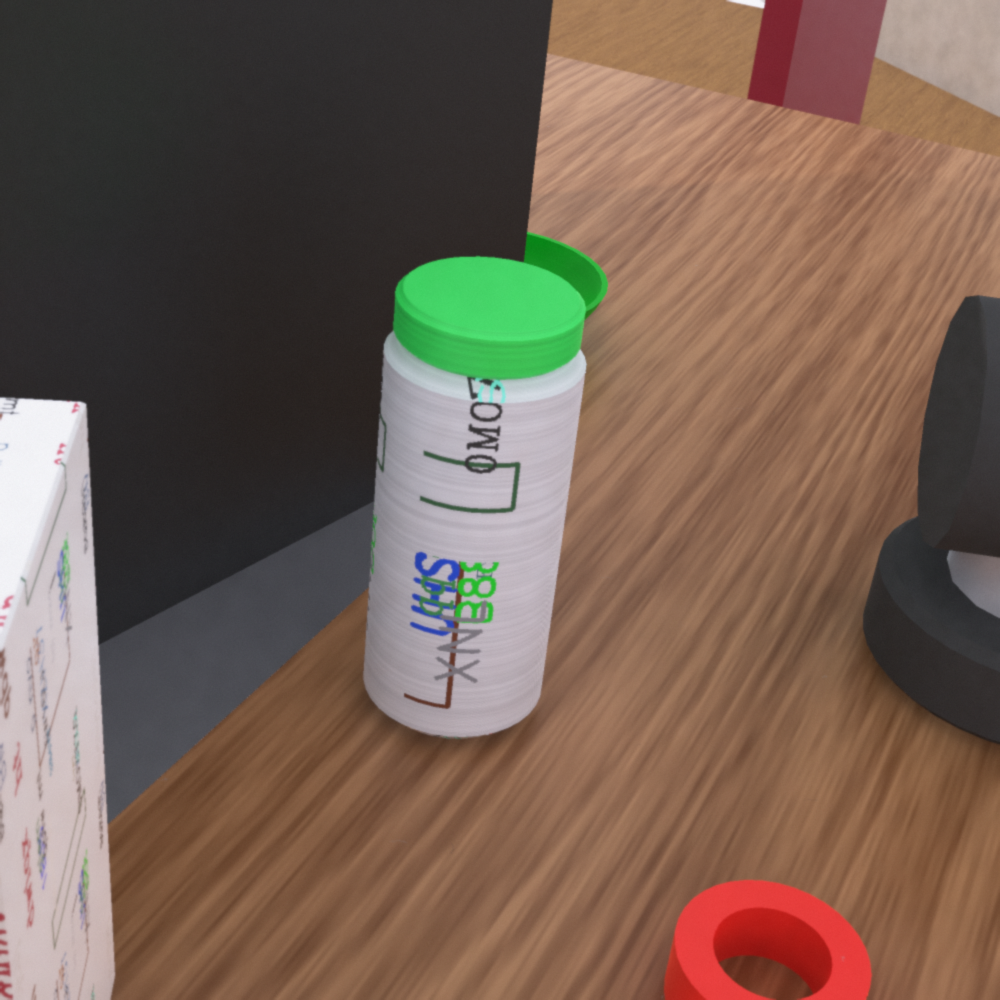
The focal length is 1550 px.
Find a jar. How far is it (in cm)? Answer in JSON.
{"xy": [471, 492], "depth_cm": 44.8}
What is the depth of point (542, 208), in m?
0.92
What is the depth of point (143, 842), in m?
0.45
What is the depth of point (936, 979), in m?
0.44
